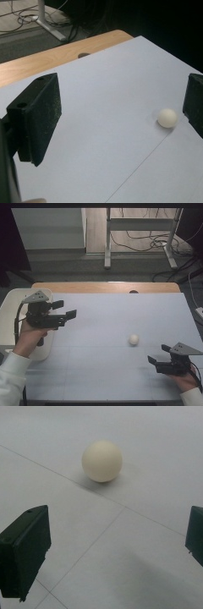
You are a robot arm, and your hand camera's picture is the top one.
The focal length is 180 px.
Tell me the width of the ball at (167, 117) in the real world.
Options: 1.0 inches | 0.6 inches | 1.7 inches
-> 1.7 inches
